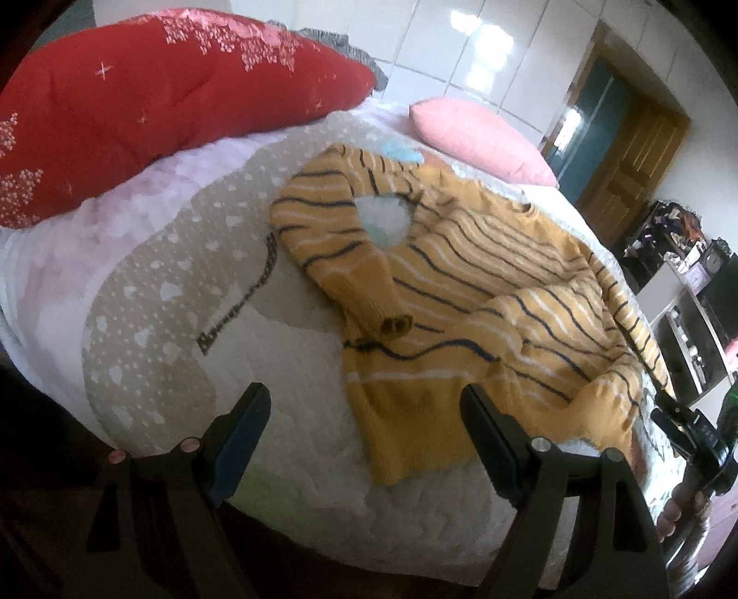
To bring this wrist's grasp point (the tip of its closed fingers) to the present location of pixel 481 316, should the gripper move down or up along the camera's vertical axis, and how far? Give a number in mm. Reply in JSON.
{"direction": "up", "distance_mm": 29}

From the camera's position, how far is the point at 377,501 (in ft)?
0.414

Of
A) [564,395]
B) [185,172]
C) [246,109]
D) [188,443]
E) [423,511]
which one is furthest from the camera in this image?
[246,109]

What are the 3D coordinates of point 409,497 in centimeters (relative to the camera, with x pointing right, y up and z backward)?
(2.5, -10.5, -13.1)

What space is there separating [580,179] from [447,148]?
10.329 ft

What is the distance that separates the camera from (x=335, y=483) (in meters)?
0.127

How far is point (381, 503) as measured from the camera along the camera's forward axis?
0.414ft

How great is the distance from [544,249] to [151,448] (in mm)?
516

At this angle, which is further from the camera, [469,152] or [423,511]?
[469,152]

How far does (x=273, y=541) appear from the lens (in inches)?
3.94

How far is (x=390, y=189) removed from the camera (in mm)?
324

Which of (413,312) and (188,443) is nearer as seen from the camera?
(188,443)

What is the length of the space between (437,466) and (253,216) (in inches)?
9.64

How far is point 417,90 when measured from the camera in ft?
5.215

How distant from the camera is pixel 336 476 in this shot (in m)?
0.129

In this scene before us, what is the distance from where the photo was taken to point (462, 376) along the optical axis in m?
0.156

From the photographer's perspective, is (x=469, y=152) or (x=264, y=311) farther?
(x=469, y=152)

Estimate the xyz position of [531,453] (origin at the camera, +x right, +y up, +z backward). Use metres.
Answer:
(0.048, -0.042, -0.064)

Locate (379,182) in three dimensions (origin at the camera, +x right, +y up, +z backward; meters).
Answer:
(0.017, 0.154, -0.321)

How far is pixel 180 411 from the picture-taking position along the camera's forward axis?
12.0 centimetres

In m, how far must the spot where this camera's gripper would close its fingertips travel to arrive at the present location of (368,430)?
0.028

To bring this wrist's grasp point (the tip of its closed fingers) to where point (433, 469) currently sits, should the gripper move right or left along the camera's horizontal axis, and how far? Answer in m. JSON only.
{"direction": "right", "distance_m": 0.037}

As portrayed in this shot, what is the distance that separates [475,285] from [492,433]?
0.655 ft

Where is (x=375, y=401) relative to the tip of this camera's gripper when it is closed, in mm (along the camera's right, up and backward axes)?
(5, -14, -12)

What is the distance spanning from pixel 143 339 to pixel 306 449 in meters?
0.119

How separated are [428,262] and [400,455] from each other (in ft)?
0.560

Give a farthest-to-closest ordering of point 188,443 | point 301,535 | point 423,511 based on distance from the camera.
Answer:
point 423,511 > point 301,535 > point 188,443
